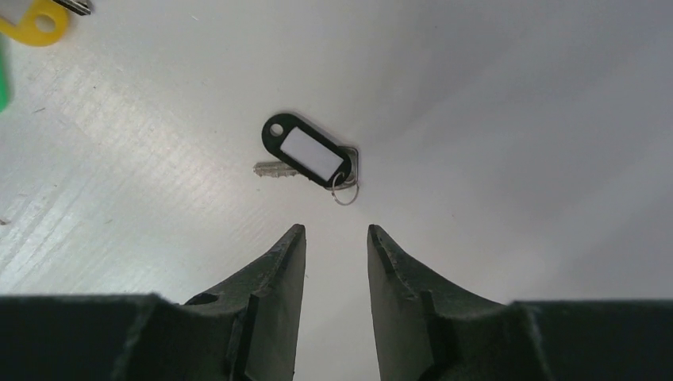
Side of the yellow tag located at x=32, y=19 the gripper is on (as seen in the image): right
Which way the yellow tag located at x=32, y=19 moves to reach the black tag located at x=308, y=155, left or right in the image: right.
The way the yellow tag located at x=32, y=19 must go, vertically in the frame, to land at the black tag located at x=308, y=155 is down.
